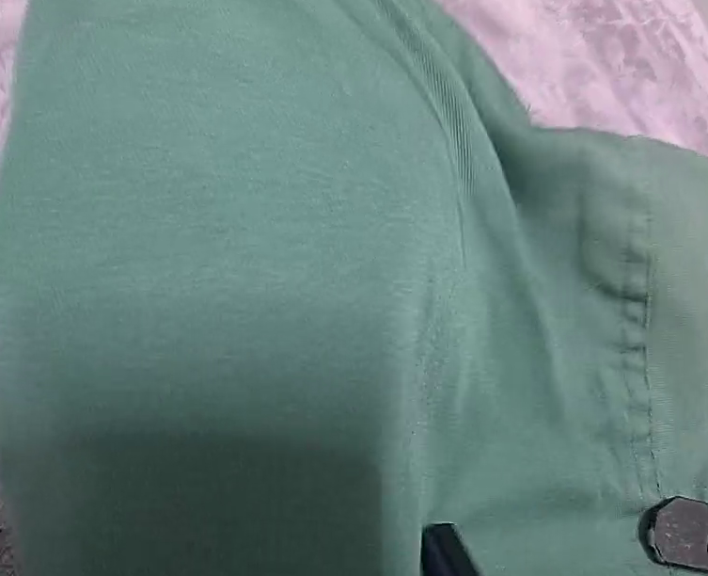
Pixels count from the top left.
1. What is the distance between the camera and the spot at x=592, y=84?
A) 1009 mm B) 629 mm C) 392 mm D) 244 mm
D
2. How far back from the lens is the spot at x=239, y=328?
A) 83 mm B) 168 mm
A
3. How far is the spot at x=217, y=411 from me, looking through this camera?
A) 78 mm B) 143 mm C) 264 mm D) 486 mm
A
4. Need depth of the spot at x=552, y=84 from the camera.
A) 226 mm B) 451 mm C) 113 mm
A
5. Estimate the distance from the camera to the spot at x=130, y=374.
A) 148 mm B) 76 mm
B
6. How far is the spot at x=540, y=11 from me, looking through this camera?
A) 244 mm B) 1112 mm C) 521 mm
A
